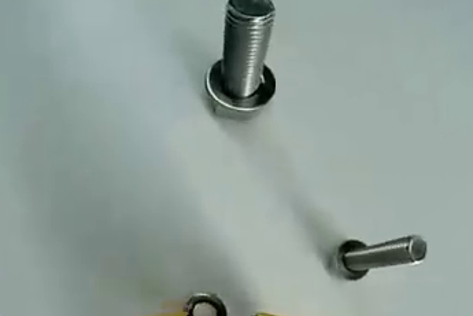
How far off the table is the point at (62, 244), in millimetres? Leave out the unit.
0
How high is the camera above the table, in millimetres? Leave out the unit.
140
